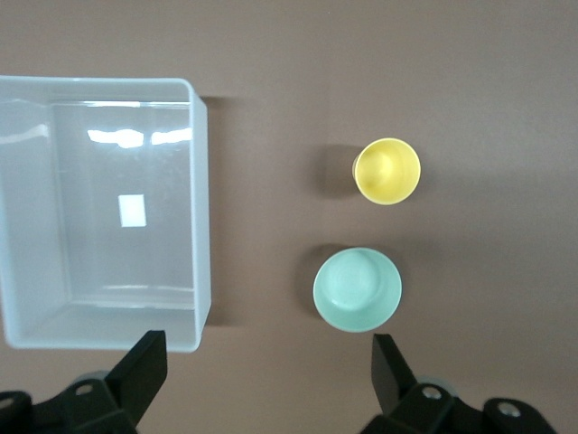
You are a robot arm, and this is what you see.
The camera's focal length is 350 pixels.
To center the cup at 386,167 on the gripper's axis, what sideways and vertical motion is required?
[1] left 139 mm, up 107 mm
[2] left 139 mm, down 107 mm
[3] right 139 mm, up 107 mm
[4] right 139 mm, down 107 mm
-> [3]
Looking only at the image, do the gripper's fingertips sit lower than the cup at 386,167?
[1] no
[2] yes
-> [2]
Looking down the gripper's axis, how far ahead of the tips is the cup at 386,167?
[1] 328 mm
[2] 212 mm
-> [1]
